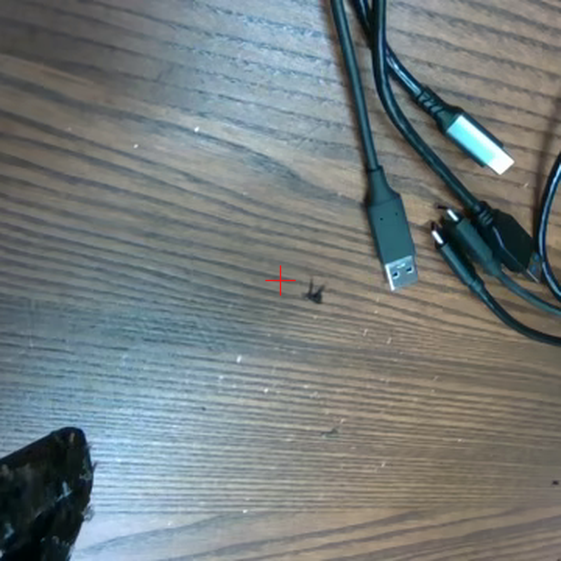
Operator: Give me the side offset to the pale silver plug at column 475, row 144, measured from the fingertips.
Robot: 51 mm right.
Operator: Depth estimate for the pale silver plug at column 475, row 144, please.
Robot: ~193 mm.
